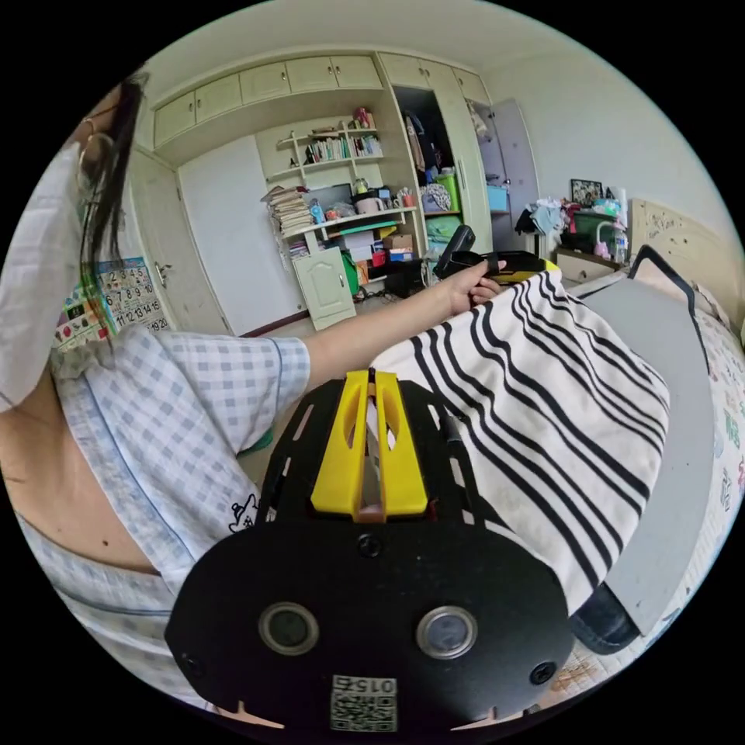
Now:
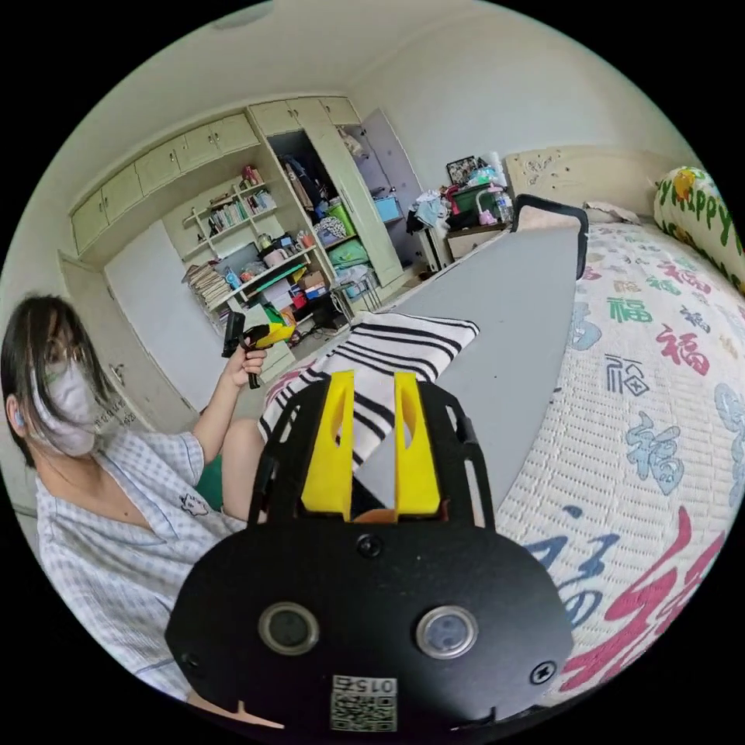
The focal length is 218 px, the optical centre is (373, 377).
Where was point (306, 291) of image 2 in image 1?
[391, 251]
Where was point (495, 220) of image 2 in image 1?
[609, 256]
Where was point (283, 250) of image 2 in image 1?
[380, 201]
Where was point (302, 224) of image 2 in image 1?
[407, 182]
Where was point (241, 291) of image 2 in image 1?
[323, 228]
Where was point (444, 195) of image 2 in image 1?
[564, 209]
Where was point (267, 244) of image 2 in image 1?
[363, 190]
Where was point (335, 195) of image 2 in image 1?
[450, 165]
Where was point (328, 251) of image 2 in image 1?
[427, 218]
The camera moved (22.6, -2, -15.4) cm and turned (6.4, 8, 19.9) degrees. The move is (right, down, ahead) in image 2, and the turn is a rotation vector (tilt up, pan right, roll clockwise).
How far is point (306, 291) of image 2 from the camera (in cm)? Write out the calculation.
Same point in image 1: (391, 251)
Lens distortion: too large to triangulate
Depth by eye ≈ 211.0 cm
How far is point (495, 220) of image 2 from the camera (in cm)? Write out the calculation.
Same point in image 1: (609, 256)
Lens distortion: too large to triangulate
Depth by eye ≈ 134.9 cm
